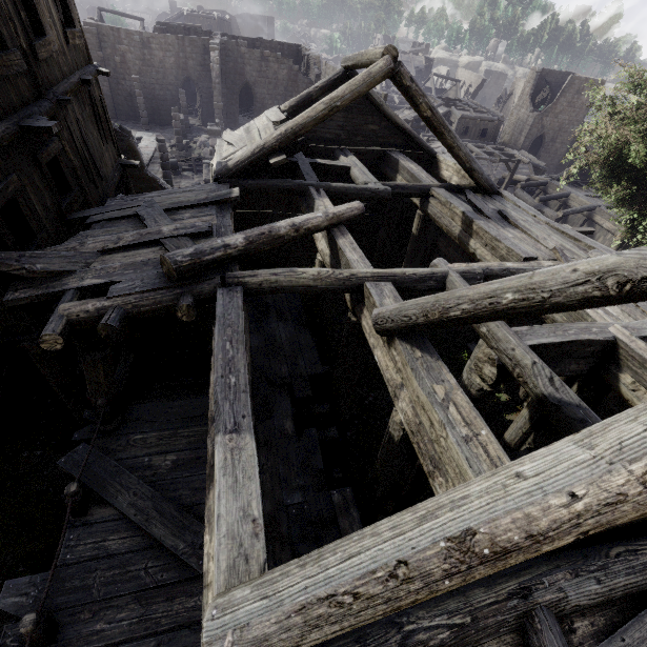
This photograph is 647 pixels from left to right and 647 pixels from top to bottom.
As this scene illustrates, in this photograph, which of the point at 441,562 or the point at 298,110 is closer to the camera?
the point at 441,562

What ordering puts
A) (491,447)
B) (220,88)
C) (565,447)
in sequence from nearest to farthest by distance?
(565,447)
(491,447)
(220,88)

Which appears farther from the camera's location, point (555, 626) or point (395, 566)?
point (555, 626)

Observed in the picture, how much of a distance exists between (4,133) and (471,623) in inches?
365

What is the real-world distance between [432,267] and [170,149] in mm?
28823

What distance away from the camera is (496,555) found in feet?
5.75

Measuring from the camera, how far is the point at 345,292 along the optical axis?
20.3ft

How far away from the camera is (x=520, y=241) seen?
27.1 ft

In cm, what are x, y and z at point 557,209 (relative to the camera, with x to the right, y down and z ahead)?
(1672, -815, 2386)

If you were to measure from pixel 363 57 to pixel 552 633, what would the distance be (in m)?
12.2

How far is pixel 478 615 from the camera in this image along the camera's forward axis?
2466mm

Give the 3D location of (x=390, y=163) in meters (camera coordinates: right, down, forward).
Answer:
(2.62, -6.23, 13.05)

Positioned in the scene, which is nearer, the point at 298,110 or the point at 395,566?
the point at 395,566

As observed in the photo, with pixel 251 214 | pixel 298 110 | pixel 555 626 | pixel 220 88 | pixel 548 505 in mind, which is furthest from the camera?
pixel 220 88

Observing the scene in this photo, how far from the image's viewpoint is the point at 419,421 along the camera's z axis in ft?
14.0

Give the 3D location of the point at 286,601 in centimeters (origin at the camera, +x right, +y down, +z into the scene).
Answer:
(-22, 166, 202)

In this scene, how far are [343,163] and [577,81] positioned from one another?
1710 inches

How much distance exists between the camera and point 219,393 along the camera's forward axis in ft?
12.7

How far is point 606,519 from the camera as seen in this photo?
1650mm

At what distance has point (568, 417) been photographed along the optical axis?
4094 millimetres

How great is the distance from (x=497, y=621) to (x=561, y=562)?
79cm

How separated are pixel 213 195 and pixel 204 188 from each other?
0.82m

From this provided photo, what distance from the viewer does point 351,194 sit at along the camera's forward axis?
9.73 meters
